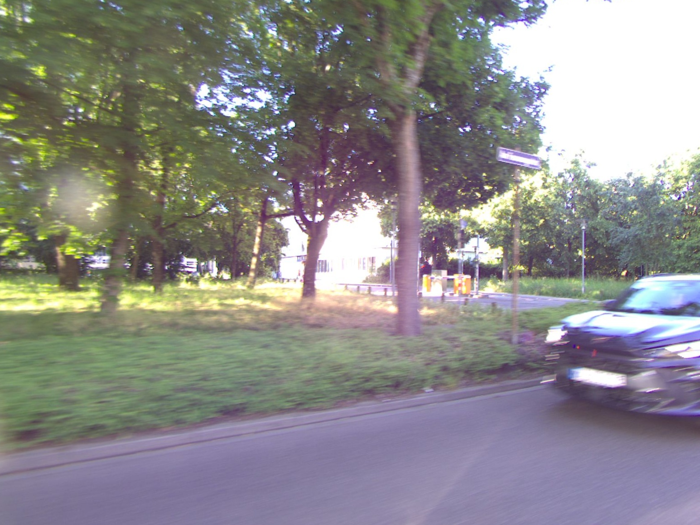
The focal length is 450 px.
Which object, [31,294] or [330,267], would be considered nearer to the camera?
[31,294]

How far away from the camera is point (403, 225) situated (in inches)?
277

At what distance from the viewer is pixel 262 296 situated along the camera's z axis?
15361 millimetres

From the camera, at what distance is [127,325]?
9667 mm

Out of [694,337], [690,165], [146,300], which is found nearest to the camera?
[694,337]

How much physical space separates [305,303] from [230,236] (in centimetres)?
1727

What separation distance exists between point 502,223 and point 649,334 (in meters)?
29.1

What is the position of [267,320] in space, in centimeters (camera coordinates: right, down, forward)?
(-197, 136, 1093)

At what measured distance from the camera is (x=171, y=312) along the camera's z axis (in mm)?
11230

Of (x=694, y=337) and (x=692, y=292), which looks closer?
(x=694, y=337)

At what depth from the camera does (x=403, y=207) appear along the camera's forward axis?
23.1 feet

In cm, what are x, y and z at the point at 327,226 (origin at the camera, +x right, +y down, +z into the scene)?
(-73, -115, 1503)

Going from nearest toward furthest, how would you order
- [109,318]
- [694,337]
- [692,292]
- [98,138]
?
[694,337]
[692,292]
[98,138]
[109,318]

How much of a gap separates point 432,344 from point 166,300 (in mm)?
10212

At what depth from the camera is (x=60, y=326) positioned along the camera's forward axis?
9.45 metres

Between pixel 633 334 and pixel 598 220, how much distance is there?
33611mm

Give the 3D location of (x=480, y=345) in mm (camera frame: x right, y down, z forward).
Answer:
(1903, 1171, 6406)

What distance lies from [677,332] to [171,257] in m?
40.4

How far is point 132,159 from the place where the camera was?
35.1 feet

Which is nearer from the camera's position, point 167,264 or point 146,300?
point 146,300

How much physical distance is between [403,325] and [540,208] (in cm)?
2823

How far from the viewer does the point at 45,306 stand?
42.1 feet

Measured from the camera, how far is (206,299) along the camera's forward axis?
14.9 meters
